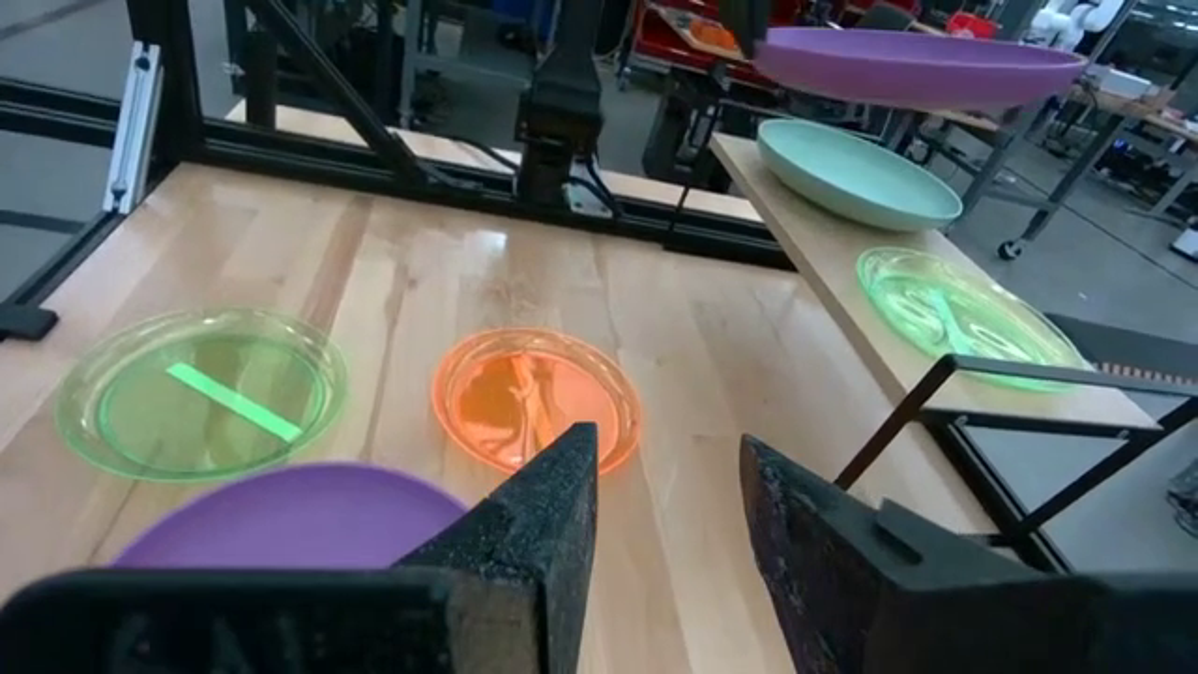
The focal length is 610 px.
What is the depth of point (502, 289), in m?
0.555
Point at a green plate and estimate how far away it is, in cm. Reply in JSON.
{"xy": [201, 395], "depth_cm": 37.9}
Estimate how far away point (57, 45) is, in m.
2.433
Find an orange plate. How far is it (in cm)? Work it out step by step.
Pixel: (526, 380)
Edge pixels: (433, 400), (637, 400)
Size in the image = 637 − 433 = 204 px
Physical size ≈ 15.5 cm
Depth = focal length × physical size / size in the image = 610 × 15.5 / 204 = 46.3 cm
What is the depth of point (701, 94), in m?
2.853
